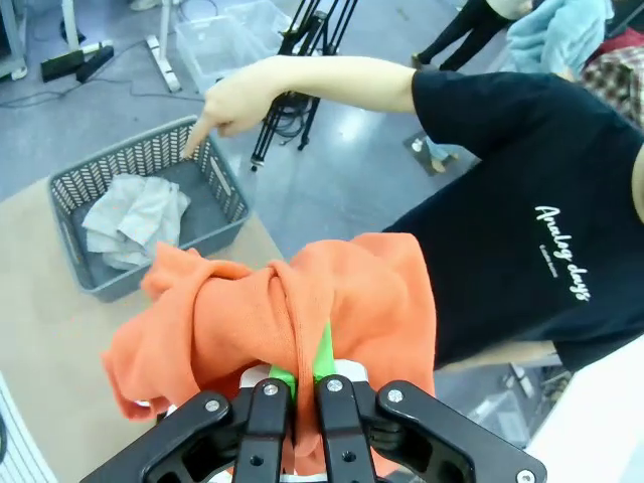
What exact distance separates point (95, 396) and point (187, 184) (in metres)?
0.44

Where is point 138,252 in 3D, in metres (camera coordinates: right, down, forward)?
(-0.307, 0.003, 0.560)

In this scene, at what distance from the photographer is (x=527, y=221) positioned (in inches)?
18.31

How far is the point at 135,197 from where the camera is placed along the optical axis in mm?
565

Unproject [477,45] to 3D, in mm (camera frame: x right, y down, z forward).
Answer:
(1113, -1476, 2210)

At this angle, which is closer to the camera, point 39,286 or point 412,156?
point 39,286

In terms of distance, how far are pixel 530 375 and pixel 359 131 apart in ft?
6.00

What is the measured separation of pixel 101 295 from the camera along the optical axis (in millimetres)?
495

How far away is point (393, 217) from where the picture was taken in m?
1.96

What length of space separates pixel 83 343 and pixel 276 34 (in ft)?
7.17

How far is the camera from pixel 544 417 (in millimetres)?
1863

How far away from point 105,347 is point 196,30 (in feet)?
6.50

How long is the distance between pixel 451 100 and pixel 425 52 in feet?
7.97

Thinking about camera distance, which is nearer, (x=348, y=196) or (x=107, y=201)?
(x=107, y=201)

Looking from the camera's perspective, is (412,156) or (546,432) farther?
(412,156)

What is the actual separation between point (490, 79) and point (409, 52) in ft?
8.37

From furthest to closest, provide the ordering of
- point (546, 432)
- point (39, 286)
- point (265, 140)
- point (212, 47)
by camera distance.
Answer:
point (212, 47) > point (265, 140) > point (546, 432) > point (39, 286)

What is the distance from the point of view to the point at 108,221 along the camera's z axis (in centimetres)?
53.6

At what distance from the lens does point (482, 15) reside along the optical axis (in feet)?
6.49

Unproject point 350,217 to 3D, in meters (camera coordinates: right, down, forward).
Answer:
(0.139, -0.164, 1.866)

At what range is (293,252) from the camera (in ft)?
5.56

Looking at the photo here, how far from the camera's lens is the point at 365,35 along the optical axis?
8.173 feet

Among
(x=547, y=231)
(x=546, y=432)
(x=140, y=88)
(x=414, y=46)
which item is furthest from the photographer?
(x=414, y=46)
